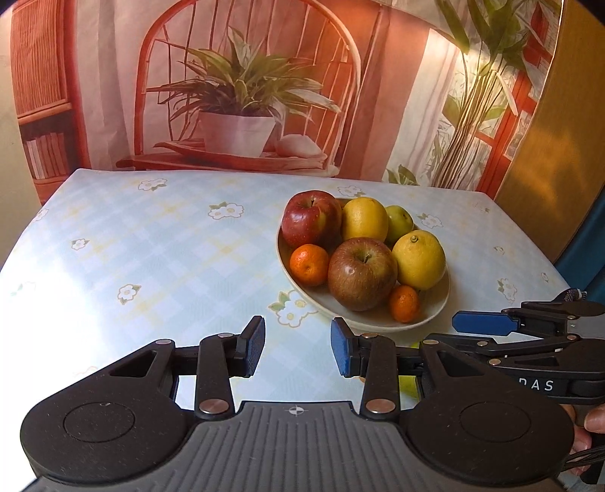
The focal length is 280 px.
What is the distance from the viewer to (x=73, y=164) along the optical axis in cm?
44.1

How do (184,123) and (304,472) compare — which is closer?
(304,472)

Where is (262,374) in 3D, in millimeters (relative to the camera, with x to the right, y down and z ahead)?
(-27, 93, 208)

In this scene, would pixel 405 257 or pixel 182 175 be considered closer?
pixel 405 257

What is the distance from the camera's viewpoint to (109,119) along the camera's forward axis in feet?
1.35

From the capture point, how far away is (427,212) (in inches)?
17.22

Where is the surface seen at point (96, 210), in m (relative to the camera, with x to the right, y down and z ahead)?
(-0.275, -0.061, 0.315)

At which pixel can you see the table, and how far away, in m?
(151, 257), 0.274 m

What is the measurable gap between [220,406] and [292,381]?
16.3 cm

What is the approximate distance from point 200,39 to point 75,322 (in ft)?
1.48

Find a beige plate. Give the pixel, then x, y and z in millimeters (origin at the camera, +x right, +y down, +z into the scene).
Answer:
(441, 303), at (145, 48, 257)

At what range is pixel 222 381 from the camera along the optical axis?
0.07 metres

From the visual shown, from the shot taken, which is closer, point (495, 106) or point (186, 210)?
point (186, 210)

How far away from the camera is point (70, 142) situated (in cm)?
40.6

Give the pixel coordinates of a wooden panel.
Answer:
(560, 151)

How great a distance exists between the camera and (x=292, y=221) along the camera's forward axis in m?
0.28

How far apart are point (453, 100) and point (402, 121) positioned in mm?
140

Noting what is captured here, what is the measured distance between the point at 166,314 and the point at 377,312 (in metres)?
0.20

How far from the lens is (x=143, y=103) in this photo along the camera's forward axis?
41.2cm

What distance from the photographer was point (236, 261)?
0.29 m
